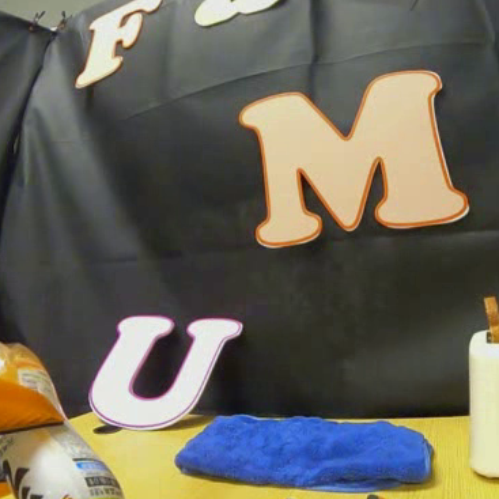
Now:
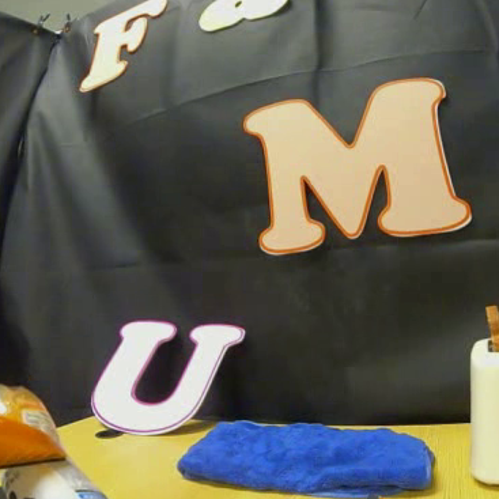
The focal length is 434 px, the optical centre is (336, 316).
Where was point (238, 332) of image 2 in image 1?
[235, 326]
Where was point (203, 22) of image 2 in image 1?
[198, 17]
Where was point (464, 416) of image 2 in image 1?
[463, 409]
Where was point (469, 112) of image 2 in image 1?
[466, 103]
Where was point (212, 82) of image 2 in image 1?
[208, 76]
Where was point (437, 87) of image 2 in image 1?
[433, 79]
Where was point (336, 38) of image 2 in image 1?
[332, 32]
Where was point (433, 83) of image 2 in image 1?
[429, 75]
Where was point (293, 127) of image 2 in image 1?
[289, 120]
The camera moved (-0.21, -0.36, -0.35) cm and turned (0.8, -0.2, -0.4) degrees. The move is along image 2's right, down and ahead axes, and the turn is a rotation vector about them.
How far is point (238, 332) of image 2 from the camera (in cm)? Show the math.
Same point in image 1: (235, 326)
Lens distortion: small
Without the rotation = (235, 326) rotated by (-0.8, 0.2, 0.4) degrees = (236, 331)
Shift in x = 236 - 238 = -2 px, too small to triangulate
Depth by eye: about 83.9 cm
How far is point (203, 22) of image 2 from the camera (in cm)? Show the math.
Same point in image 1: (198, 17)
Lens distortion: too large to triangulate
Depth by eye: about 85.2 cm
